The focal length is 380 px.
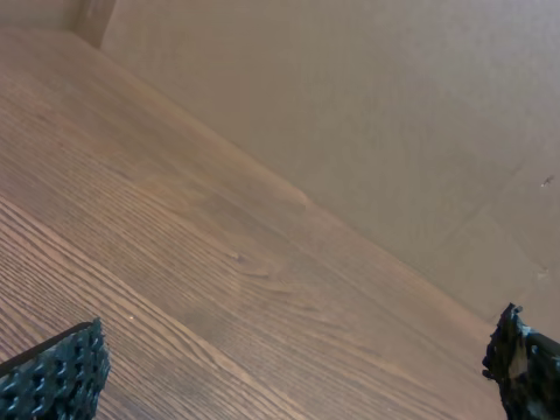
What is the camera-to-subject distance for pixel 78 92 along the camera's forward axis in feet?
1.66

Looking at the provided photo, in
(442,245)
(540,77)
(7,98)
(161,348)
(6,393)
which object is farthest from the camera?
(442,245)

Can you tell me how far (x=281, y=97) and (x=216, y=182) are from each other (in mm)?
188

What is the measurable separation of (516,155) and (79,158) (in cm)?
57.2

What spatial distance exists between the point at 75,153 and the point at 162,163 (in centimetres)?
10.2

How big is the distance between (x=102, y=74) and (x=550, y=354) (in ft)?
2.16

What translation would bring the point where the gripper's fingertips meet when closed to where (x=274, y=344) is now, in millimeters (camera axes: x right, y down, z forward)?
(-6, 86, 242)

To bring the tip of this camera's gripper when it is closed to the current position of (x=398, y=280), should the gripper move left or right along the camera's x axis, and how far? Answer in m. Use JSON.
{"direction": "right", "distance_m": 0.176}

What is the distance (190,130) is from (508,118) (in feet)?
1.54

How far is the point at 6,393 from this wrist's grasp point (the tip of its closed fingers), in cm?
5.7

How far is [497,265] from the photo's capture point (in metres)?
0.59

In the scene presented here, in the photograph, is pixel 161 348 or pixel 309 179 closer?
pixel 161 348

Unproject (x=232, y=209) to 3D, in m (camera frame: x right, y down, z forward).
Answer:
(-0.059, -0.001, 0.479)

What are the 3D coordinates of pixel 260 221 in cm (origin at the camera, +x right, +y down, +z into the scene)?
(-2.5, 1.4, 49.3)

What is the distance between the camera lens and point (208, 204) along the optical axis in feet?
1.51

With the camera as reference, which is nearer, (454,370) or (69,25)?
(454,370)

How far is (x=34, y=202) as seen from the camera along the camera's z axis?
32.4 centimetres

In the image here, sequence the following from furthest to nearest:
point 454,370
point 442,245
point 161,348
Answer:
1. point 442,245
2. point 454,370
3. point 161,348

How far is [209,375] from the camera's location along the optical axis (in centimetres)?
28.2

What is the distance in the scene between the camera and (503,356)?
89 mm

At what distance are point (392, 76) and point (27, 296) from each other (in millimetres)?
511

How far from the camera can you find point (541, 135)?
0.52 m

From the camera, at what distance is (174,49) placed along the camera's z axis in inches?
24.38

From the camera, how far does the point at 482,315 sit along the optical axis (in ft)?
2.03

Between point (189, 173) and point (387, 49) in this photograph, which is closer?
point (189, 173)

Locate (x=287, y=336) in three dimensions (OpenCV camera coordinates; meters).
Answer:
(0.007, 0.118, 0.354)

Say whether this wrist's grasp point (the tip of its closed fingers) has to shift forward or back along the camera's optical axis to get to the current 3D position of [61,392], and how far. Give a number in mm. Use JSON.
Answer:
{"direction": "back", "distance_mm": 17}
